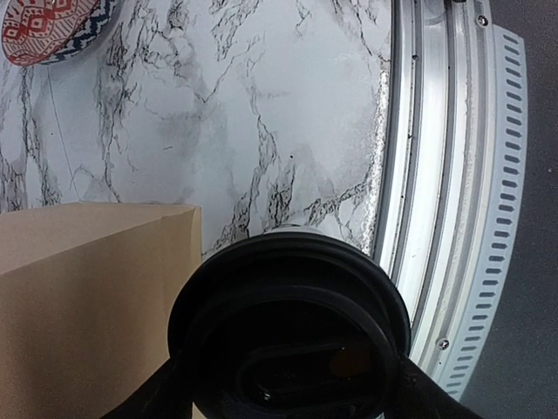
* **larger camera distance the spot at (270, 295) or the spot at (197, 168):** The spot at (197, 168).
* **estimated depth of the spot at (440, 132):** 7 in.
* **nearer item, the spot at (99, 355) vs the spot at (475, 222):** The spot at (99, 355).
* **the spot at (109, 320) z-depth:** 4 in.
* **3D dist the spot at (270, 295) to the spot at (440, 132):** 7 in.
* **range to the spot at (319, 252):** 3 in.
